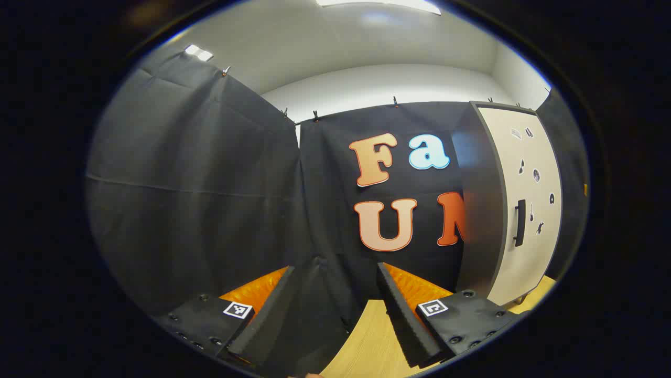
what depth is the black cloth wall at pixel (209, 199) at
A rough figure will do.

0.41 m

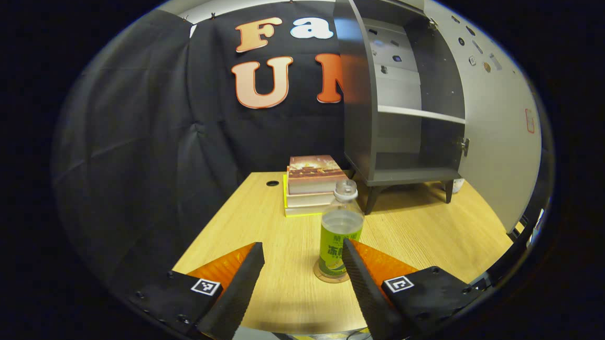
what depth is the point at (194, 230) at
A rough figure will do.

0.72 m

